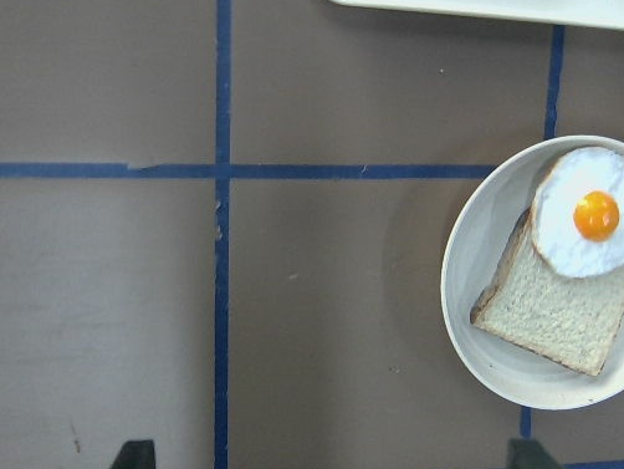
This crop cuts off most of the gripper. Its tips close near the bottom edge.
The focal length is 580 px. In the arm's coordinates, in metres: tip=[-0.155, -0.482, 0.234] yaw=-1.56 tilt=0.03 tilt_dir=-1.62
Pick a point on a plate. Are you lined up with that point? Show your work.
Plate: pixel (525, 378)
Where the gripper would land: (291, 287)
Offset right in the image ≈ 0.170 m
Offset up in the image ≈ -0.073 m
Image right, in the arm's axes = (cos(yaw), sin(yaw)) = (cos(-1.56), sin(-1.56)) = (0.011, -1.000)
Image up, in the arm's axes = (-sin(yaw), cos(yaw)) = (1.000, 0.011)
Move = offset right · image right + offset up · image up = 0.170 · (0.011, -1.000) + (-0.073) · (1.000, 0.011) = (-0.071, -0.171) m
Goal = tip + move = (-0.155, -0.482) + (-0.071, -0.171) = (-0.226, -0.653) m
Length of the move = √((-0.071)² + (-0.171)²) = 0.185 m
Lined up (within 0.02 m)? 0.185 ≥ 0.02, so no
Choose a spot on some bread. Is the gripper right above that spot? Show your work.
Bread: pixel (564, 319)
Where the gripper would land: (291, 287)
Offset right in the image ≈ 0.193 m
Offset up in the image ≈ -0.026 m
Image right, in the arm's axes = (cos(yaw), sin(yaw)) = (cos(-1.56), sin(-1.56)) = (0.011, -1.000)
Image up, in the arm's axes = (-sin(yaw), cos(yaw)) = (1.000, 0.011)
Move = offset right · image right + offset up · image up = 0.193 · (0.011, -1.000) + (-0.026) · (1.000, 0.011) = (-0.024, -0.193) m
Goal = tip + move = (-0.155, -0.482) + (-0.024, -0.193) = (-0.179, -0.675) m
Length of the move = √((-0.024)² + (-0.193)²) = 0.194 m
Lined up (within 0.02 m)? 0.194 ≥ 0.02, so no
